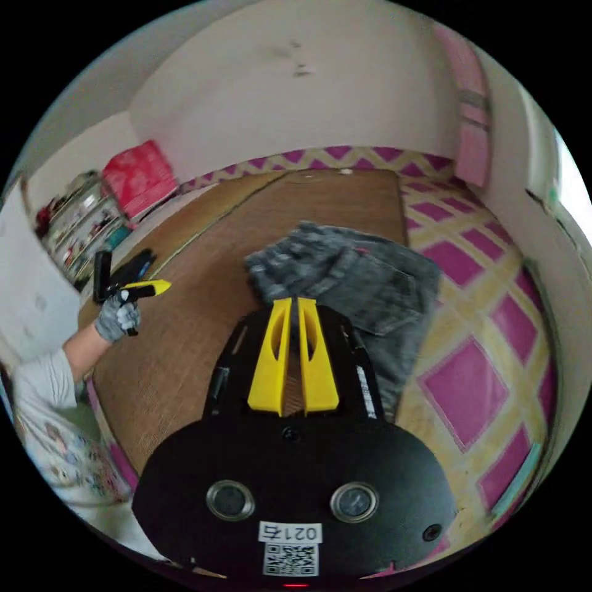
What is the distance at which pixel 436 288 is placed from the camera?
0.367 meters

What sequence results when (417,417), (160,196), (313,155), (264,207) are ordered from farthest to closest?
1. (160,196)
2. (313,155)
3. (264,207)
4. (417,417)

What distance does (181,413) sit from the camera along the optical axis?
0.997ft

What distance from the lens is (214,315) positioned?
0.477m

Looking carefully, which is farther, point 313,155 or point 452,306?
point 313,155

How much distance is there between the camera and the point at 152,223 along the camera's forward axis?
156.2 cm

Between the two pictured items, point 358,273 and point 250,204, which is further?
point 250,204

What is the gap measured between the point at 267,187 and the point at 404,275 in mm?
1296

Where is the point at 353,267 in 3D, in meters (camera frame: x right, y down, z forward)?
(0.134, -0.086, 0.420)

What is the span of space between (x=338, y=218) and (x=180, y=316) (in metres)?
0.723

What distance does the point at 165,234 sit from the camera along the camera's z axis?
109.0 centimetres

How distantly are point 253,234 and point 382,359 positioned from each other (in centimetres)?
70.8

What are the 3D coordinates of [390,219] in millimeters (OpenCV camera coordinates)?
(389, -348, 639)

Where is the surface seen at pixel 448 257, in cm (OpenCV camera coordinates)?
(51.8, -15.3, 46.3)

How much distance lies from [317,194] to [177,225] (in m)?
1.102

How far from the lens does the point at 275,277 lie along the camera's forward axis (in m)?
0.423

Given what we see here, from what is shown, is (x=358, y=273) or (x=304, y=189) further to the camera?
(x=304, y=189)

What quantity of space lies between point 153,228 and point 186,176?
1.355 m

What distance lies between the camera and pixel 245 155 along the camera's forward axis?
1.532 m

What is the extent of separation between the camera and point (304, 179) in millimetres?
1194

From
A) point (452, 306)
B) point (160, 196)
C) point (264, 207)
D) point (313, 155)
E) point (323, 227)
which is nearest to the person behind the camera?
point (452, 306)

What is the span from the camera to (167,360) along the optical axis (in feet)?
1.314

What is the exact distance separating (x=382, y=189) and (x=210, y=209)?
1216mm
